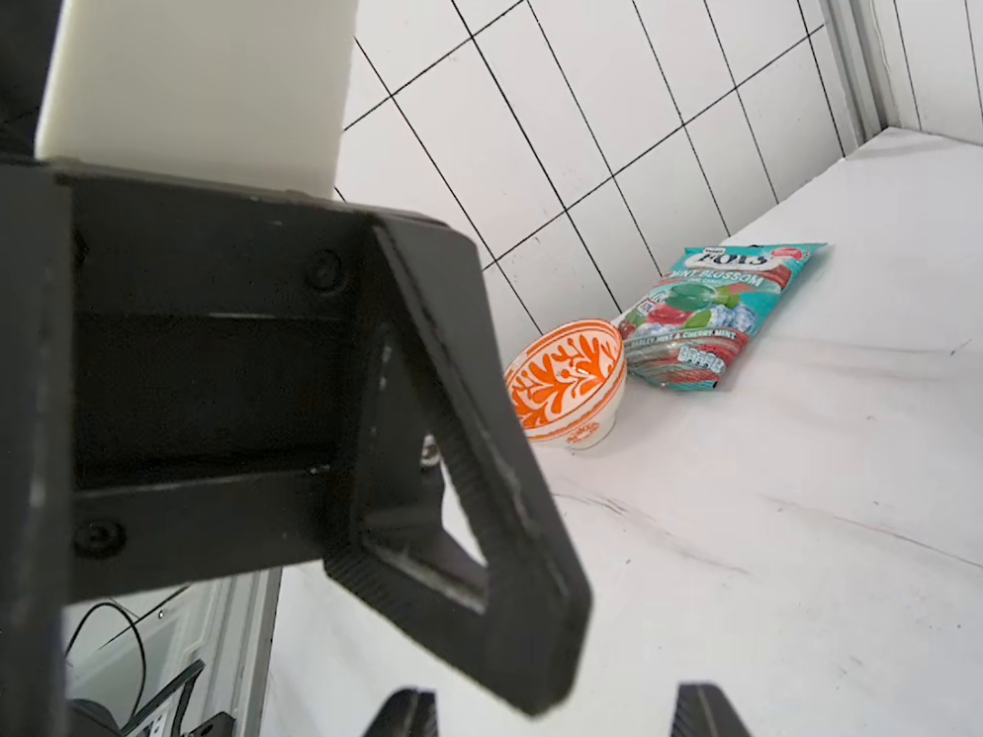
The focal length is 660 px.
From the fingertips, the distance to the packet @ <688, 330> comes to 44.3 cm.
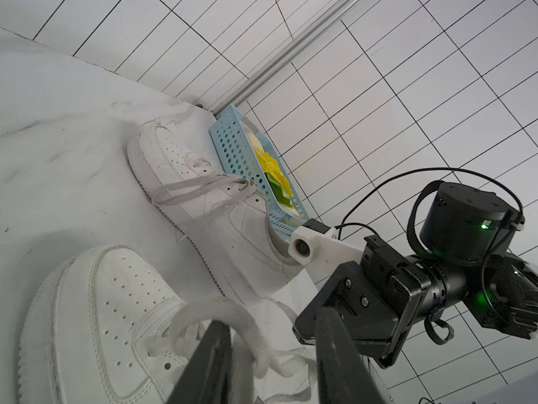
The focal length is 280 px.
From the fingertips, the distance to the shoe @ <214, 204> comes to 25.8 cm.
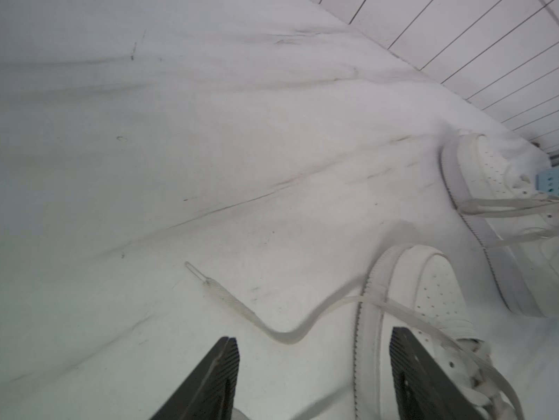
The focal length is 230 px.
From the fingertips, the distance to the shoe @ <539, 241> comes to 34.6 cm.
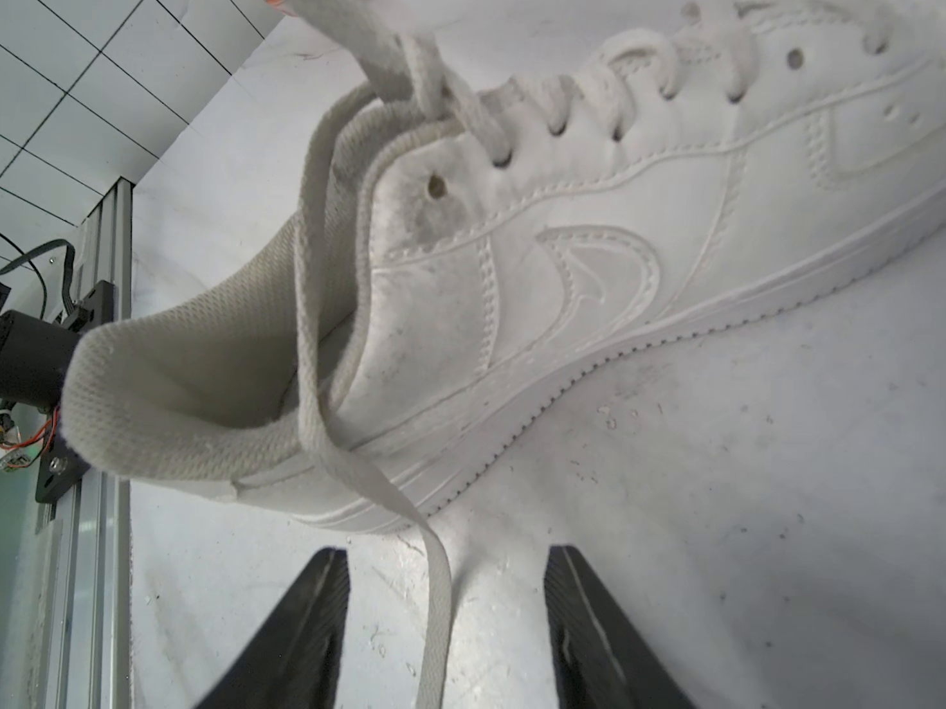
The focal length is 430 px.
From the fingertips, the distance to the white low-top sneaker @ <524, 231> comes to 7.1 cm.
